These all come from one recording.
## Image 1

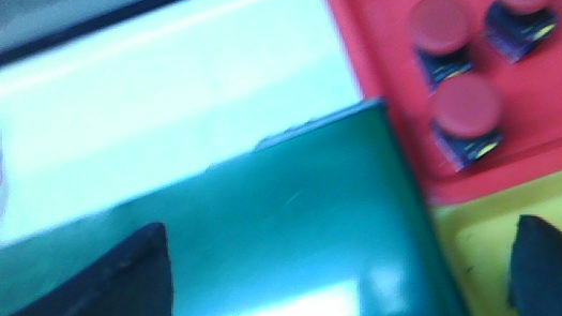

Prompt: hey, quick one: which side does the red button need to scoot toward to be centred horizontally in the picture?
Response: left

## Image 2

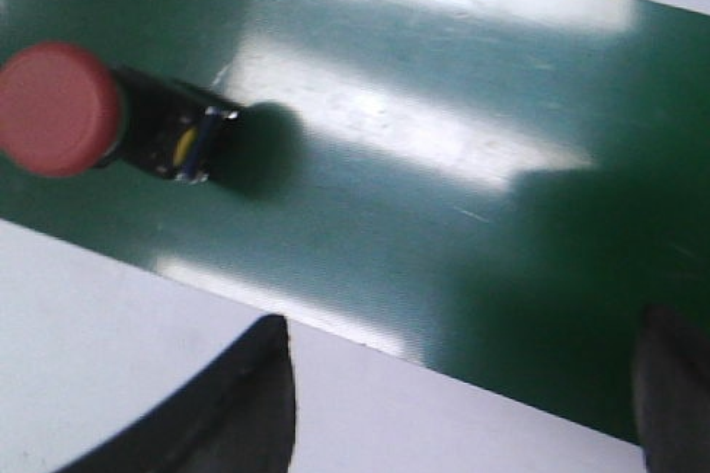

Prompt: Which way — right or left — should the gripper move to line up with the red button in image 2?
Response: left

